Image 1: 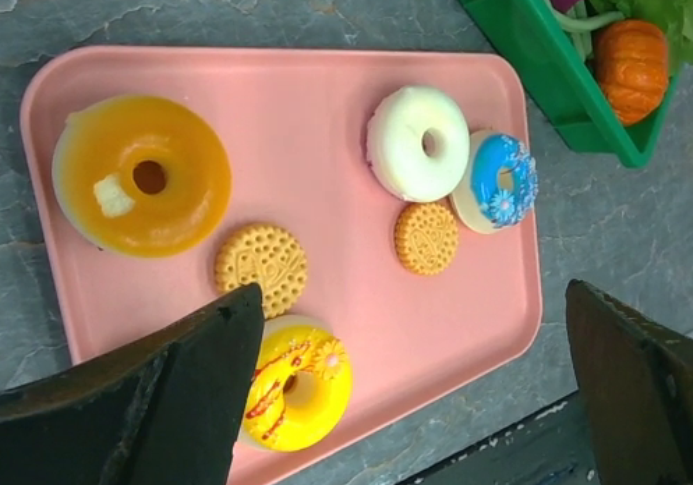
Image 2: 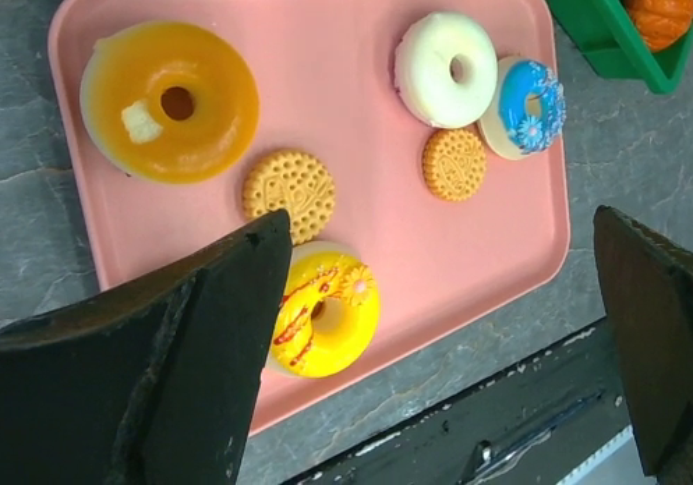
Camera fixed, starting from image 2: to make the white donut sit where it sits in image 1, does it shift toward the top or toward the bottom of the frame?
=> toward the bottom
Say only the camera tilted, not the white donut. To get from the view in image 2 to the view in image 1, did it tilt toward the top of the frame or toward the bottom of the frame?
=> toward the top of the frame
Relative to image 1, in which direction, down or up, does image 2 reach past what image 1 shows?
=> down
